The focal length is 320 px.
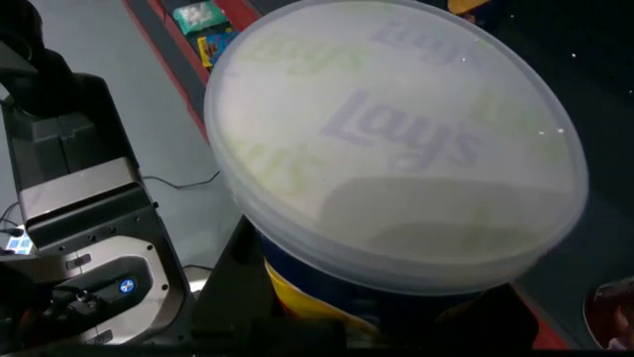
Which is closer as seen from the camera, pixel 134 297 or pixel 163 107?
pixel 134 297

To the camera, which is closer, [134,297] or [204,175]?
[134,297]

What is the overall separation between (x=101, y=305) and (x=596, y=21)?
2.157 feet

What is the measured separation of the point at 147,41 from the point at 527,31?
1.827m

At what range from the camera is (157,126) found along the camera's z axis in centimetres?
148.4

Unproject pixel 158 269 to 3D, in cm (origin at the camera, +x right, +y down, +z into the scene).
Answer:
(-19.2, 10.9, 40.2)

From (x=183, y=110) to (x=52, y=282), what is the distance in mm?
1268

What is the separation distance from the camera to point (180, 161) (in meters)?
1.402

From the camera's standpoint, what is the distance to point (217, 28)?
1026mm

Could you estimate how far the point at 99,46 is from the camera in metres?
1.707

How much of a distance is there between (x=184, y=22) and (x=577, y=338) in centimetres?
115.0

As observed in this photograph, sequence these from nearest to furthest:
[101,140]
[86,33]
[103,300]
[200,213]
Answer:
1. [103,300]
2. [101,140]
3. [200,213]
4. [86,33]

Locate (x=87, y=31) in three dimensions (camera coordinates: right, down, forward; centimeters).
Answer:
(-122.2, -79.7, 175.1)

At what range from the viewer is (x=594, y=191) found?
32.1 cm

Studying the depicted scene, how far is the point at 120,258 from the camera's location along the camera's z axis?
1.333ft

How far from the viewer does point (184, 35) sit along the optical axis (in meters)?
1.008

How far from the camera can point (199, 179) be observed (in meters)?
1.357

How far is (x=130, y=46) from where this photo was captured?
171.0 centimetres

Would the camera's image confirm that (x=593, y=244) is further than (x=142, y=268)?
No

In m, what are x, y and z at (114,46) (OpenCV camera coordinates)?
(-1.053, -0.700, 1.708)

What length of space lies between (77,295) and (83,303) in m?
0.012

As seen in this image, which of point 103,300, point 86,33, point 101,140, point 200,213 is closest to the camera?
point 103,300

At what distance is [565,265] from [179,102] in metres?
1.582
